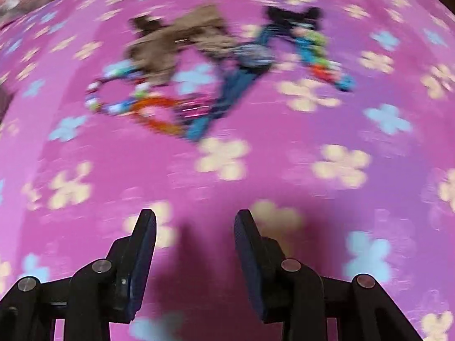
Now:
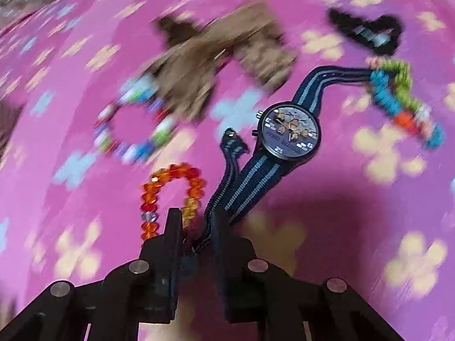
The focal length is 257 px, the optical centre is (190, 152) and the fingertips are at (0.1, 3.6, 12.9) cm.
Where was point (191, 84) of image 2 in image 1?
[160, 62]
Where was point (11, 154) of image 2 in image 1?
[5, 129]
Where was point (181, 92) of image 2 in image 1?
[153, 68]
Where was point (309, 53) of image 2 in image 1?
[247, 37]
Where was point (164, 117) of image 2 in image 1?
[140, 84]
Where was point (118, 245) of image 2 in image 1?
[107, 173]
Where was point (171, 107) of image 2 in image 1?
[145, 77]
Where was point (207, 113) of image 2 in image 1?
[172, 80]
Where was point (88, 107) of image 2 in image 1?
[77, 85]
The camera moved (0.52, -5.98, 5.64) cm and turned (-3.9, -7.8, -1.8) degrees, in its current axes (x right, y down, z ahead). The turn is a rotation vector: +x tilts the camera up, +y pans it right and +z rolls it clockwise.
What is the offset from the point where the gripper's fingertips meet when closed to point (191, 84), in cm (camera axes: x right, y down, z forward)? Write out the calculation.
Match in image 1: (160, 62)
Lens distortion: too large to triangulate
Depth ≈ 18.2 cm
Right of the camera ≈ 0.0 cm
Down from the camera ≈ -5.0 cm
From the fingertips = (right, down, depth) - fingertips = (0.0, -5.0, 18.2) - (0.1, 3.6, 12.9) = (-0.1, -8.6, 5.3) cm
Between the fingers? no
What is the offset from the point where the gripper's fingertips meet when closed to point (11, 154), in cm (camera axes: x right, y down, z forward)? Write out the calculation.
Match in image 1: (5, 129)
Lens distortion: too large to triangulate
Depth ≈ 25.0 cm
Right of the camera ≈ -21.4 cm
Down from the camera ≈ 0.2 cm
From the fingertips = (right, down, depth) - fingertips = (-21.4, 0.2, 25.0) - (0.1, 3.6, 12.9) = (-21.5, -3.4, 12.1) cm
Between the fingers? no
